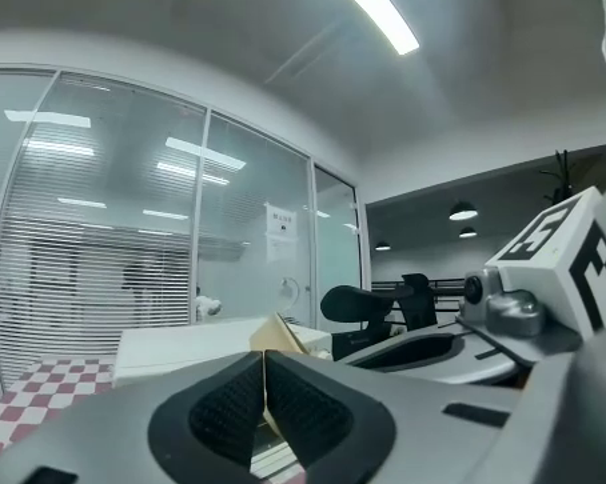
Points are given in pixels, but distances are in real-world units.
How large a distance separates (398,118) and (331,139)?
3.187 feet

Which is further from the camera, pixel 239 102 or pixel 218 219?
pixel 239 102

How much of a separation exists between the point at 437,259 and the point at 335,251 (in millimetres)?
4365

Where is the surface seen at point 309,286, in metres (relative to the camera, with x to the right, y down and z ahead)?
(0.055, 0.367, 1.677)

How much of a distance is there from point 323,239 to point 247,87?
5.162ft

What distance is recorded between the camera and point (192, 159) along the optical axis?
3.536 feet

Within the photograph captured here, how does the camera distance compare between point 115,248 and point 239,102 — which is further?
point 239,102

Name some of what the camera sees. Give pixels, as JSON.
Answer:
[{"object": "strip light", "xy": [377, 4]}]

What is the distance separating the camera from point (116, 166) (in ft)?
2.44

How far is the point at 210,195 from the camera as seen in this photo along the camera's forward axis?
1134 mm

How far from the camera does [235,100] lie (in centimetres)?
138.9

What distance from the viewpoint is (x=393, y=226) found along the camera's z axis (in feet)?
16.89

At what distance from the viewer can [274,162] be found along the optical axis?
158.7 cm

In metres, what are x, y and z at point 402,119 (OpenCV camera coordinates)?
(1.315, -1.532, 2.317)

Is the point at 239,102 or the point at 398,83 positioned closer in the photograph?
the point at 239,102

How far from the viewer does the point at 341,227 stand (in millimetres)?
2206

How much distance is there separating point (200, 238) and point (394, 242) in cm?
538.7

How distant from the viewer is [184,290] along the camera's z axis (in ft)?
3.12
